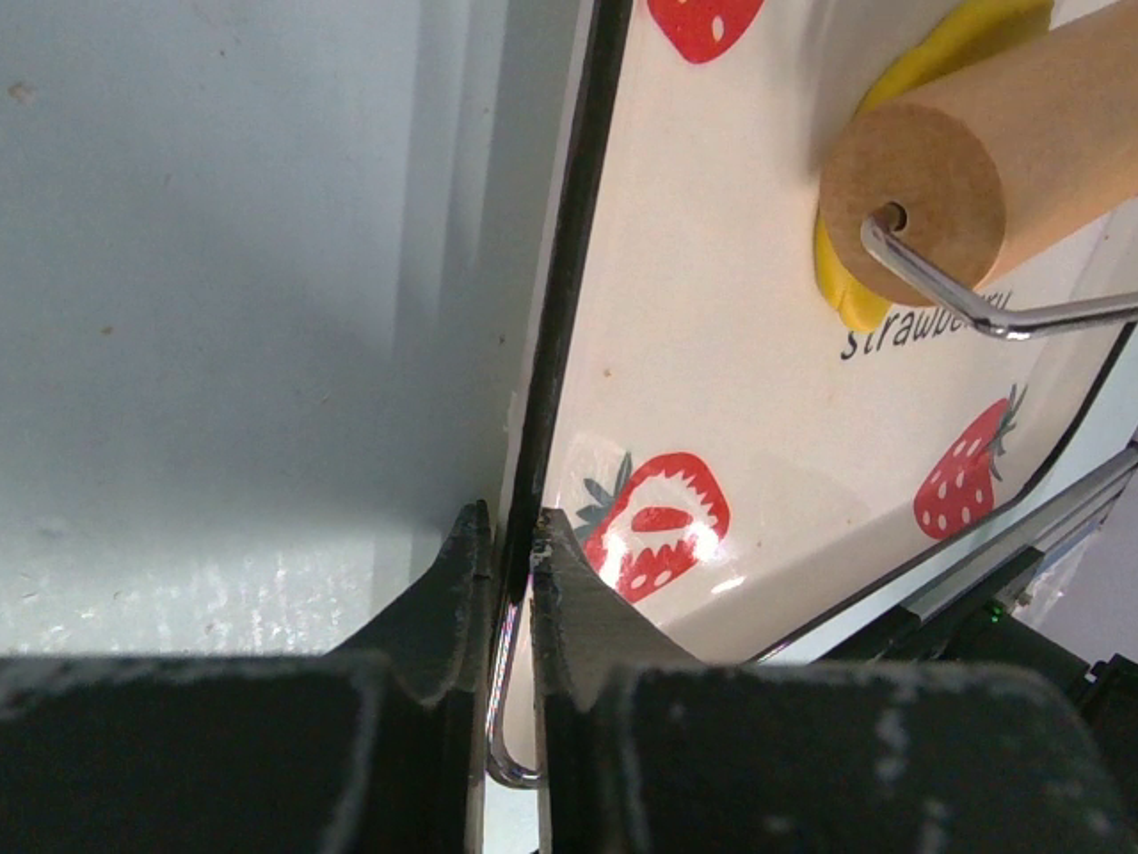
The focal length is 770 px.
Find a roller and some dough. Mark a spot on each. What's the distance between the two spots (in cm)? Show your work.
Roller: at (1046, 134), depth ≈ 12.6 cm
Dough: at (838, 285), depth ≈ 17.7 cm
Gap in the image plane ≈ 2.1 cm
Depth gap = 17.7 − 12.6 = 5.1 cm
Straight-line distance = √(gap in the image plane² + depth gap²) = √(2.1² + 5.1²) = 5.5 cm
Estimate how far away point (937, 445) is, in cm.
28.5
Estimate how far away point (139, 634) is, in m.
0.112
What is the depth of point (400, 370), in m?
0.119
